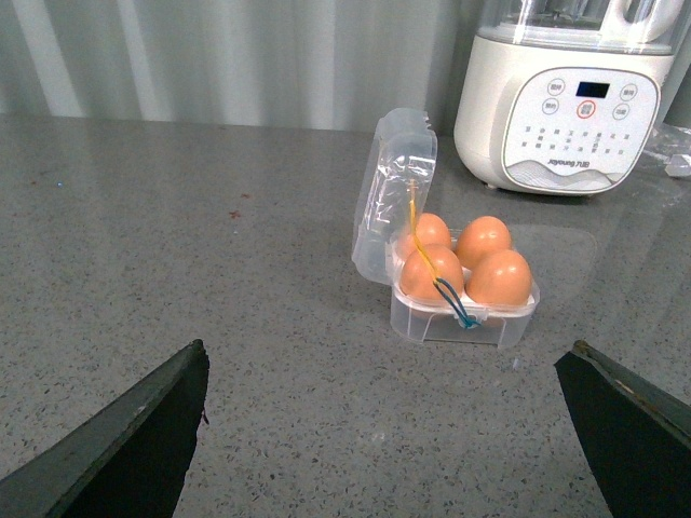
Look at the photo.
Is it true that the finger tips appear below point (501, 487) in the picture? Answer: No.
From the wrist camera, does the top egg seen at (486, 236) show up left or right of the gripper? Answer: Right, judging by the image.
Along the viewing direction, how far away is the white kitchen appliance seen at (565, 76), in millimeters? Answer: 425 millimeters from the camera.
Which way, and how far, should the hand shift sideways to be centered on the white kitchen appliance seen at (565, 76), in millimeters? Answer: 211 millimeters right or so.
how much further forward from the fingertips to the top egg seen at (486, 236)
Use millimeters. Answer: 207 millimeters forward.
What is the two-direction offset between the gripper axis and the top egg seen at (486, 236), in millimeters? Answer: Move the gripper 96 millimeters right and 71 millimeters down.
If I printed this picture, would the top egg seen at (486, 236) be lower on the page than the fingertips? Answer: No.
